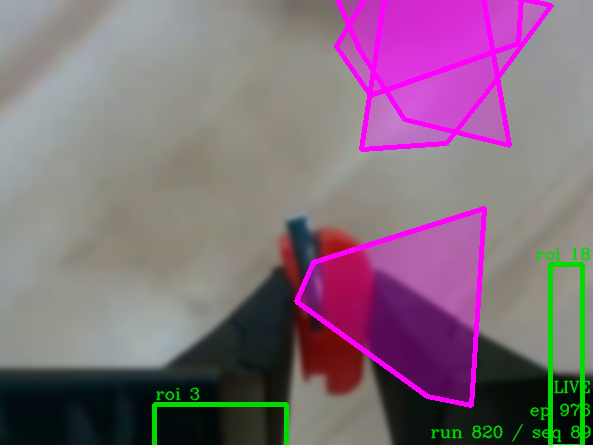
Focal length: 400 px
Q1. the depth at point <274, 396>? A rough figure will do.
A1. 70 millimeters

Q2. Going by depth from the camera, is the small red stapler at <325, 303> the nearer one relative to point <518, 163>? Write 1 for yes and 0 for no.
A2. 1

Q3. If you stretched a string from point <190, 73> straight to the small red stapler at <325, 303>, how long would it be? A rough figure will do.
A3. 82 millimeters

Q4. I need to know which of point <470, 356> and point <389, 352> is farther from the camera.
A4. Point <389, 352>

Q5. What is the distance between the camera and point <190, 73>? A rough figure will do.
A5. 124 millimeters

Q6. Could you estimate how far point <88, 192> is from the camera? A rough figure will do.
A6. 126 millimeters

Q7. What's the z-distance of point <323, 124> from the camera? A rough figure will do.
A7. 130 millimeters

